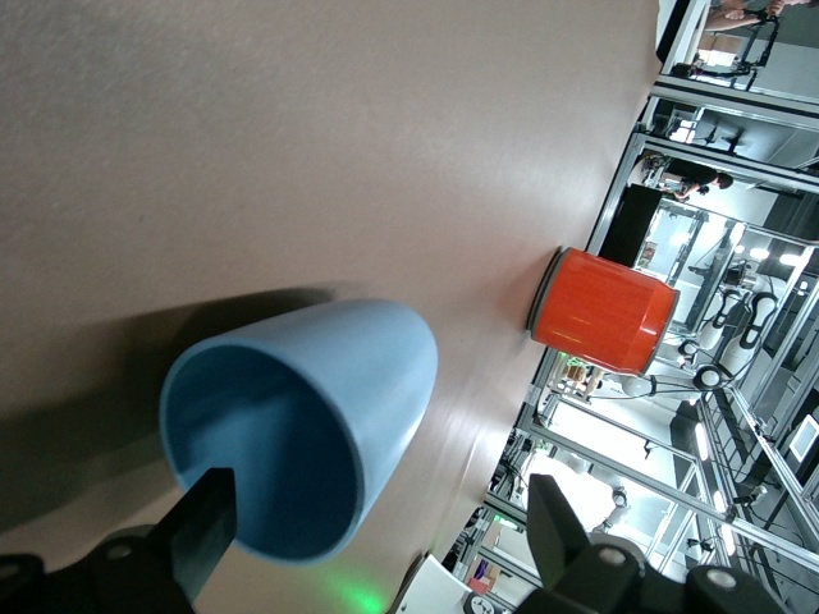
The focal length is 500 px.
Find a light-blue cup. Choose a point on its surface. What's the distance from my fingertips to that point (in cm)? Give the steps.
Where the fingertips would meet: at (382, 499), depth ≈ 16.4 cm
Light-blue cup: at (305, 399), depth ≈ 21.1 cm
Forward = object depth - fingertip depth = 21.1 - 16.4 = 4.7 cm
Right of the fingertips ≈ -3.6 cm
Down from the fingertips ≈ -2.5 cm
Distance = √(forward² + right² + down²) = √(4.7² + (-3.6)² + (-2.5)²) = 6.4 cm
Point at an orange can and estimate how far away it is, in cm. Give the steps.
Position in the image: (602, 312)
Edge pixels: (583, 358), (620, 264)
Size in the image = √((620 - 583)² + (358 - 264)²) = 101 px
Actual size ≈ 16.5 cm
Distance from the camera = focal length × actual size / size in the image = 500 × 16.5 / 101 = 81.7 cm
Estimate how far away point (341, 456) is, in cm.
19.3
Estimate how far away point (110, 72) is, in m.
0.112
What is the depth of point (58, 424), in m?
0.133
